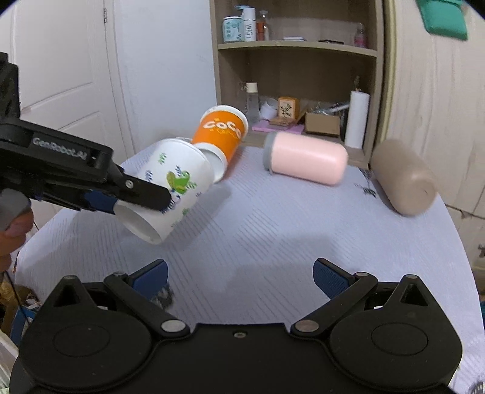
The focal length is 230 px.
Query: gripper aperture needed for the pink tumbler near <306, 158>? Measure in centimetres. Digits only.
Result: 6.2
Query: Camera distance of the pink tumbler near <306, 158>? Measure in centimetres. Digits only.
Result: 28.8
